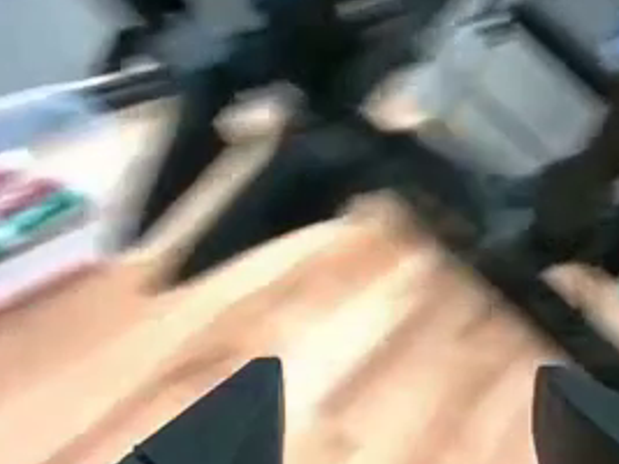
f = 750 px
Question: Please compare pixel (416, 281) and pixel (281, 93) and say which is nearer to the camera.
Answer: pixel (281, 93)

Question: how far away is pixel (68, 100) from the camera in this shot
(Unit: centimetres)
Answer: 60.7

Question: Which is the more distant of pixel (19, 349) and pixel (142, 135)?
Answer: pixel (142, 135)

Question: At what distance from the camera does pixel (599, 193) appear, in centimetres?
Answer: 64.2

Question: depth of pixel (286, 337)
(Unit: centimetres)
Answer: 60.3

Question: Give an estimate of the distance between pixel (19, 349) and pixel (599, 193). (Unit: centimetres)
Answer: 47.7

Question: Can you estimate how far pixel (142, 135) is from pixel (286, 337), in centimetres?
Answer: 22.7

